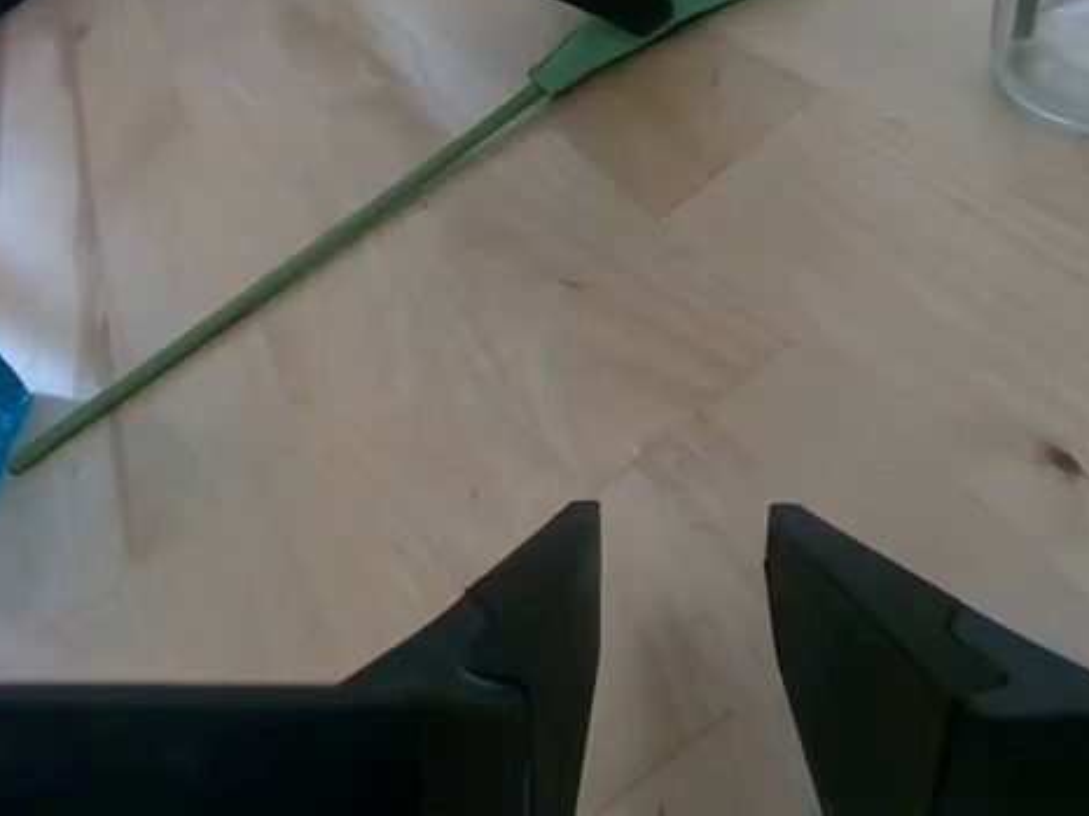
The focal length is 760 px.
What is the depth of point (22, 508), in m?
0.198
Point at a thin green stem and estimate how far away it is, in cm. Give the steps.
Position in the image: (330, 244)
Opposite edges: (13, 471), (542, 93)
Apparent span = √((542 − 13)² + (471 − 93)²) = 650 px
True span ≈ 17.9 cm
Distance = focal length × true span / apparent span = 760 × 17.9 / 650 = 20.9 cm
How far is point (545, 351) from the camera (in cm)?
15.8
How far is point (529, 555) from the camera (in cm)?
8.4
